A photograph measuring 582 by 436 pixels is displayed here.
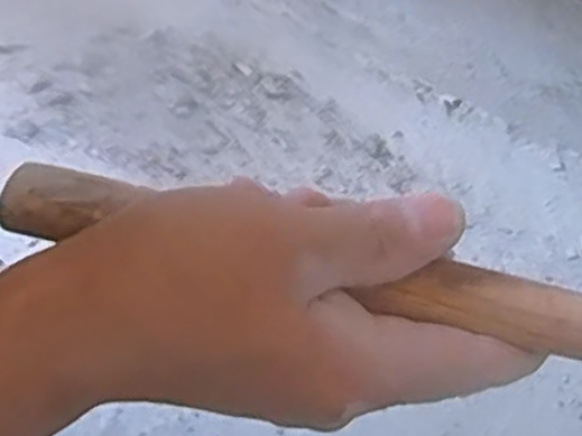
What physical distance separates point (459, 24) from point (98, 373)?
14.73 inches

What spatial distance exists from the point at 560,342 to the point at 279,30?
47.0 centimetres

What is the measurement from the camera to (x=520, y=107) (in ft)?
1.683

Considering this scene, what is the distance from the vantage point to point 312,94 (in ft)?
2.120

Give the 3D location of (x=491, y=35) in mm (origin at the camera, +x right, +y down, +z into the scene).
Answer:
(125, -113, 510)

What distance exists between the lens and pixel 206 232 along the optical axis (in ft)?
0.762

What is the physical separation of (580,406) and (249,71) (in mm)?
390

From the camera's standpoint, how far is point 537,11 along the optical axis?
472mm

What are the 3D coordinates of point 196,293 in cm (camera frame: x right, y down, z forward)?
(-2.5, 2.0, 22.9)

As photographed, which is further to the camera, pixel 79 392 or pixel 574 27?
pixel 574 27

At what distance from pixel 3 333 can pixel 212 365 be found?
0.195 feet

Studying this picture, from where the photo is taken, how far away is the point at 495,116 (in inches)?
20.90

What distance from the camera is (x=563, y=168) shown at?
1.630ft

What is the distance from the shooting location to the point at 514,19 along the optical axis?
1.605ft

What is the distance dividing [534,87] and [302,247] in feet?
1.034

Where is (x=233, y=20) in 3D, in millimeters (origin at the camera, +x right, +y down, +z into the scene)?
(-44, -163, 715)

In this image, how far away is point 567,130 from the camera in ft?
1.601

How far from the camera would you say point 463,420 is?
0.405 metres

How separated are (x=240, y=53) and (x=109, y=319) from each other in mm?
493
